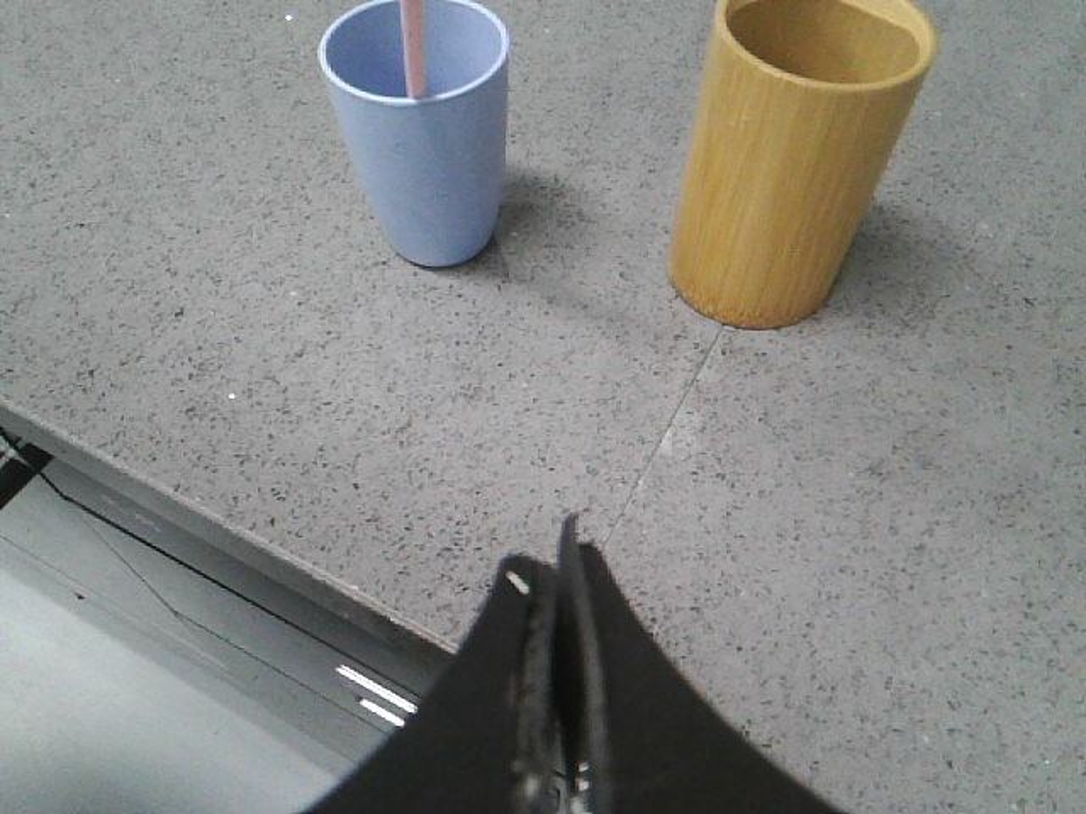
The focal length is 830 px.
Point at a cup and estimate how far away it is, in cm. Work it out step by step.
Location: (428, 156)
Opposite edges: (343, 133), (504, 133)
Apparent size = 504 - 343 = 161 px
Physical size ~ 6.9 cm
Depth = focal length * physical size / apparent size = 830 * 6.9 / 161 = 35.6 cm
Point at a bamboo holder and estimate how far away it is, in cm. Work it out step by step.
Location: (832, 58)
Opposite edges: (693, 139), (880, 174)
Apparent size = sqrt((880 - 693)**2 + (174 - 139)**2) = 190 px
Physical size ~ 7.4 cm
Depth = focal length * physical size / apparent size = 830 * 7.4 / 190 = 32.3 cm
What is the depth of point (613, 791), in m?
0.063
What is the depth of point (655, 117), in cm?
49.1
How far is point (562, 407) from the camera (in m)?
0.369
